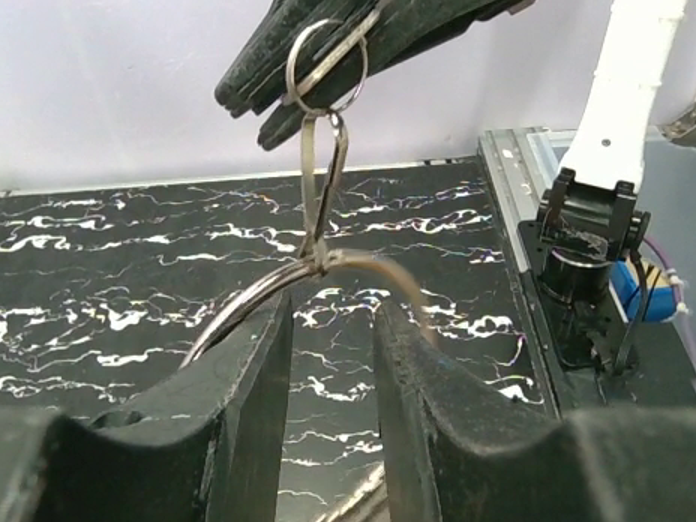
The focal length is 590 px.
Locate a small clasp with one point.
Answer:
(323, 177)

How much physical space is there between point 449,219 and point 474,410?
2.066 feet

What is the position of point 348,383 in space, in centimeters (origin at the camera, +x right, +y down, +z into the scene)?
(0.1, 11.3, 54.8)

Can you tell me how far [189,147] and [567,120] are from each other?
1.711 ft

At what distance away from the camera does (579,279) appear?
56.1 cm

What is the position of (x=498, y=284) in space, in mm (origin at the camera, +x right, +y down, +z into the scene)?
(158, 24, 620)

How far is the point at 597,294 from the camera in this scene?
1.902 ft

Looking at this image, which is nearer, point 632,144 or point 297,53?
point 297,53

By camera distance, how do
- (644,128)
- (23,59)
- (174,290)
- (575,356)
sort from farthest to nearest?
(23,59) → (174,290) → (575,356) → (644,128)

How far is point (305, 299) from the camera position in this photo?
0.63 metres

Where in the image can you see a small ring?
(290, 69)

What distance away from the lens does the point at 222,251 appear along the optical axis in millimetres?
691

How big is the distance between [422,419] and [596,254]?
475 millimetres

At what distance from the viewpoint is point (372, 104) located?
2.556ft

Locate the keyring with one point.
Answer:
[228, 309]

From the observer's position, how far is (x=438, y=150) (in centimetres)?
82.4

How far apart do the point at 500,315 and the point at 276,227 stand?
28.4cm

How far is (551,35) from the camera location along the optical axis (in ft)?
2.34

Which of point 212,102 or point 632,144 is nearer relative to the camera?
point 632,144

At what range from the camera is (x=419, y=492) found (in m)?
0.07
